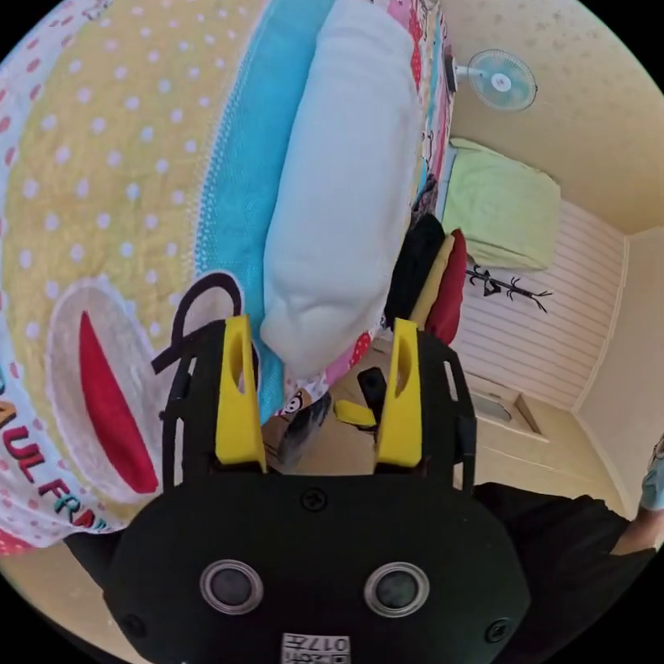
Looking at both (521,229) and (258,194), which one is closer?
(258,194)

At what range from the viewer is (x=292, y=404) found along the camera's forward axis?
0.919 feet

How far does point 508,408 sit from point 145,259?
2548 mm

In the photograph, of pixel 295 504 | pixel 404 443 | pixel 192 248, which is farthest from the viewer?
pixel 192 248

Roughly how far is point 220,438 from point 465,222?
2.011 m

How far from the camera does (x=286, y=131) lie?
0.417ft

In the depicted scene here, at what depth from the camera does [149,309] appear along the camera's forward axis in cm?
9.4

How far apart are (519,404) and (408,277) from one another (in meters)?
2.235

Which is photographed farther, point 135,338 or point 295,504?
point 135,338

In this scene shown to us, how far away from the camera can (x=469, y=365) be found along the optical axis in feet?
6.668

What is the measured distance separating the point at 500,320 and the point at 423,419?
2.302m

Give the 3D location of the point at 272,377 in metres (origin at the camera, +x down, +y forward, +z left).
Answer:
(0.044, 0.211, 0.057)

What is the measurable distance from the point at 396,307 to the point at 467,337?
5.800 feet

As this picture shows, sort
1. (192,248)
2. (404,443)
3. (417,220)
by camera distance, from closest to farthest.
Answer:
1. (404,443)
2. (192,248)
3. (417,220)

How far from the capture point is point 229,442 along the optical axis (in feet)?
0.210

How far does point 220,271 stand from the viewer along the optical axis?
129 mm

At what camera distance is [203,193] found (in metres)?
0.098

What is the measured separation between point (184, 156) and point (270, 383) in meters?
0.191

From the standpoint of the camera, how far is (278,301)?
162 mm

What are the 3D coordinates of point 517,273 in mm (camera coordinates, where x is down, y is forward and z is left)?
(-502, 1602, -1666)

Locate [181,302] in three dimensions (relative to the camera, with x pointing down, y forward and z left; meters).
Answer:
(-0.016, 0.111, 0.084)

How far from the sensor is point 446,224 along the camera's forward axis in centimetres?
155.4

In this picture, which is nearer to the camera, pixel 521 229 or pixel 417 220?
pixel 417 220
